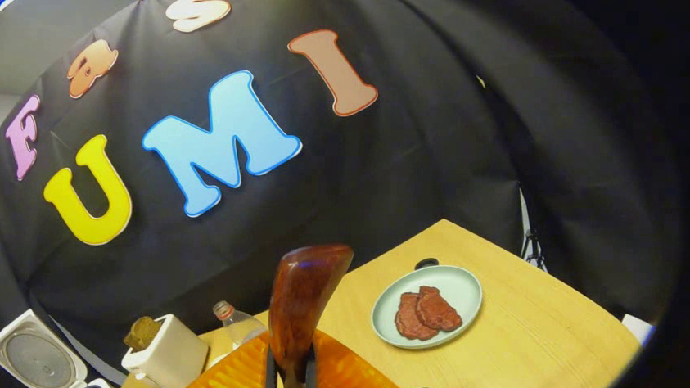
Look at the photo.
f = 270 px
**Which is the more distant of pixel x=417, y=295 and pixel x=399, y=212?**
pixel x=399, y=212

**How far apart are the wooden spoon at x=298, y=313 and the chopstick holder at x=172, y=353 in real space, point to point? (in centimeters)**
57.7

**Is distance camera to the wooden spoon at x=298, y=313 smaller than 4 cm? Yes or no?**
No

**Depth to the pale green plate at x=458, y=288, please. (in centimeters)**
40.6

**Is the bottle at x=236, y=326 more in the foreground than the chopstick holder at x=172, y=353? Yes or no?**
Yes

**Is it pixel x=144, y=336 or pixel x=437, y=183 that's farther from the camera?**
pixel x=437, y=183

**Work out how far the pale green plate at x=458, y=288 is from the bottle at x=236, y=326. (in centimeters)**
37.7

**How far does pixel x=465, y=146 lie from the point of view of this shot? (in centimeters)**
67.1

